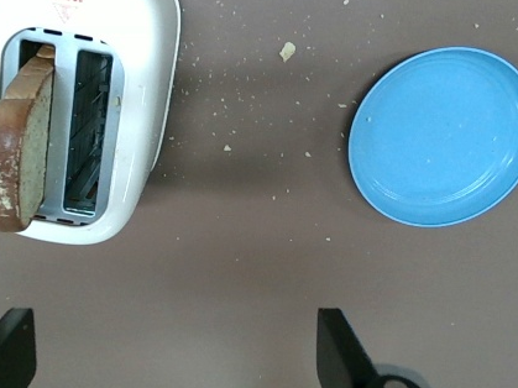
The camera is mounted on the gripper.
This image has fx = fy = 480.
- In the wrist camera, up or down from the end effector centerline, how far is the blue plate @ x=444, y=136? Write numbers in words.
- up by three centimetres
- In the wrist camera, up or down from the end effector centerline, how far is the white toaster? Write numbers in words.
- up by thirteen centimetres
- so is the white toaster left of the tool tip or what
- yes
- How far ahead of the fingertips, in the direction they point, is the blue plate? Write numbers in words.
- thirty-six centimetres
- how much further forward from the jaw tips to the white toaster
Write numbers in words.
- eighteen centimetres
